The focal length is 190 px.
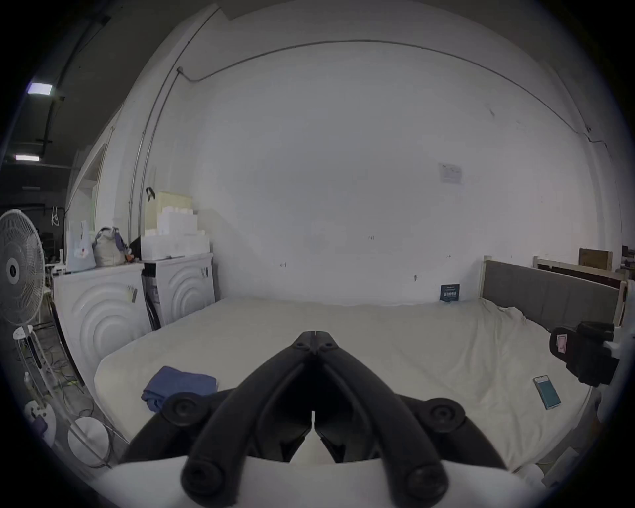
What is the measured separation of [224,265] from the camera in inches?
58.98

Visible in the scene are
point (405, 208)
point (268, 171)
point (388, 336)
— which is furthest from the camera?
point (268, 171)

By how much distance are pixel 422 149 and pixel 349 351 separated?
4.754 feet

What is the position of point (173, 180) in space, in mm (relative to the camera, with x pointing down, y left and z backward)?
(-825, 1594, -1564)

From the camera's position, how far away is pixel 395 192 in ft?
4.01

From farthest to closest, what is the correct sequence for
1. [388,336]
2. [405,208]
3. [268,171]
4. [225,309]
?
[268,171], [405,208], [225,309], [388,336]

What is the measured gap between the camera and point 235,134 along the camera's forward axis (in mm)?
1397

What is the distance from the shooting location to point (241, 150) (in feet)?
4.59

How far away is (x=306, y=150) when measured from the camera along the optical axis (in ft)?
4.29

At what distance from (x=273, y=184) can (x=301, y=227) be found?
41.3 cm

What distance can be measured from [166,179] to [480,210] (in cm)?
309.6

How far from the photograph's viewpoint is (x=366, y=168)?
4.084 ft

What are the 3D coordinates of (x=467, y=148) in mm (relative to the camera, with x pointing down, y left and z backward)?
(-882, -1245, -1060)

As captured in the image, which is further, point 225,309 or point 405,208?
point 405,208

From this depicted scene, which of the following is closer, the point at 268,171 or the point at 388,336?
the point at 388,336

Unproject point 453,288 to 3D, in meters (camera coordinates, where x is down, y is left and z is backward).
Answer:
(0.264, -1.039, -1.185)

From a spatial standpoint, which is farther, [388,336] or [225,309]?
[225,309]

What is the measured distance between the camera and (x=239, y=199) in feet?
4.69

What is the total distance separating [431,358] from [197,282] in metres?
1.48

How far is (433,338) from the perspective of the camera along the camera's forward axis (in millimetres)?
687

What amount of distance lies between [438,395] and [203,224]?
1941mm

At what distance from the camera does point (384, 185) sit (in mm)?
1233

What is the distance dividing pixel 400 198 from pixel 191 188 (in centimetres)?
188.7
